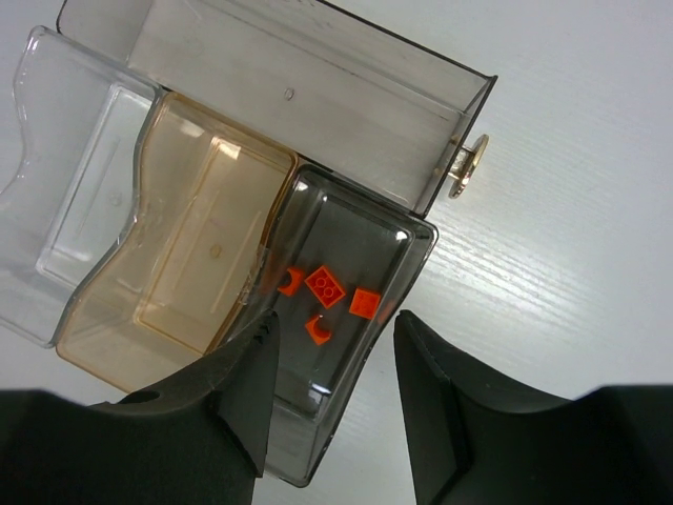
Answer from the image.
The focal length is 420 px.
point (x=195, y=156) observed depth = 0.271 metres.
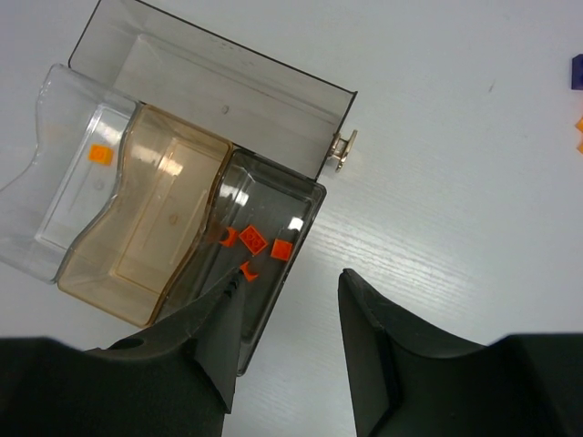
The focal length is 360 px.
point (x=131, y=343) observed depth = 0.074 metres.
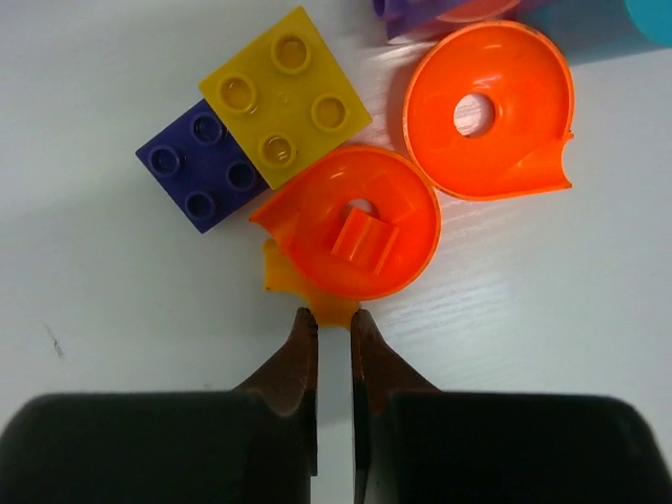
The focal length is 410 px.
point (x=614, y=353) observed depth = 0.160 metres.
